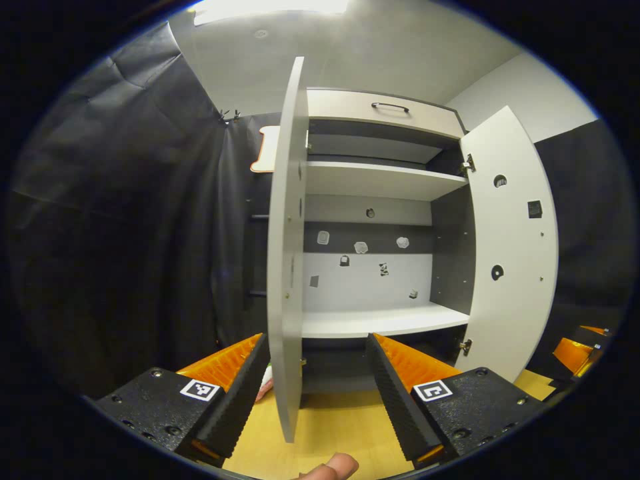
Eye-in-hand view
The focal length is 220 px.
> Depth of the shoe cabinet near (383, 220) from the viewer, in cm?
That's 78.8 centimetres.
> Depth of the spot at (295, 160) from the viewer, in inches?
Looks like 10.2 inches.
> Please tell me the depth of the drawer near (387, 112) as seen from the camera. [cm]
Looks like 49.4 centimetres.
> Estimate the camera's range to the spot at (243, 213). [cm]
90.6 centimetres.
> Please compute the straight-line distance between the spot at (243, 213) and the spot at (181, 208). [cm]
They're about 29.1 centimetres apart.
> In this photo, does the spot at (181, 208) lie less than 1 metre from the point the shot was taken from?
yep
